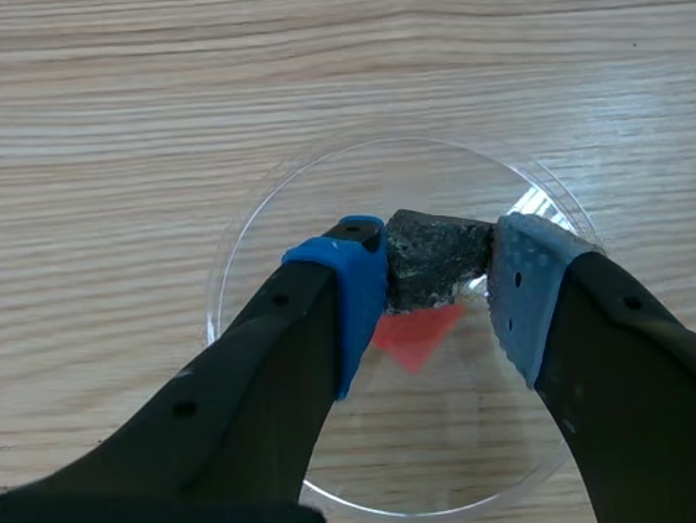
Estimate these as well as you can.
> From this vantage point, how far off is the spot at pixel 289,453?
10.1 cm
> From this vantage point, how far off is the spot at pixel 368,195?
15.2 cm
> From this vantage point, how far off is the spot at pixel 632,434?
9.2 cm
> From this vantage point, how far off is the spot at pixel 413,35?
16.7 cm
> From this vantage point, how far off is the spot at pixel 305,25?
17.0 cm
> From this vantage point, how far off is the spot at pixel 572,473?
12.8 cm
